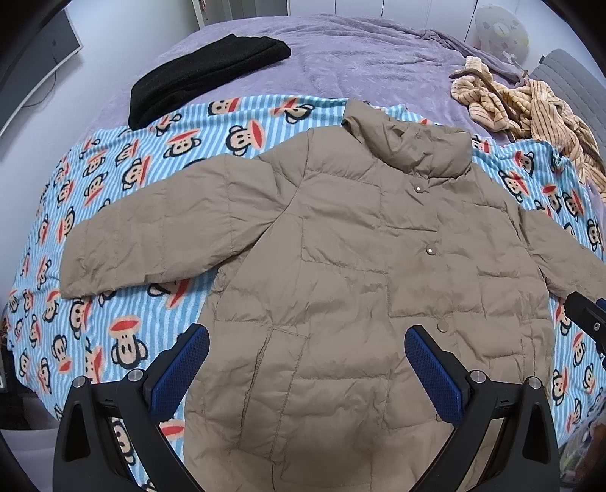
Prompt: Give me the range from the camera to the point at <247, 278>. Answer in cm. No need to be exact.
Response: about 25 cm

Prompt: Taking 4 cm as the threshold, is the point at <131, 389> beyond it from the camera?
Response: yes

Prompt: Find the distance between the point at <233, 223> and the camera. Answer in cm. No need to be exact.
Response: about 26 cm

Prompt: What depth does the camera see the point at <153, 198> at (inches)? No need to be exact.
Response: about 11 in

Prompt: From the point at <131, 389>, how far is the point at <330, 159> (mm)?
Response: about 319 mm

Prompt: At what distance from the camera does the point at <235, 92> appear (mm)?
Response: about 424 mm

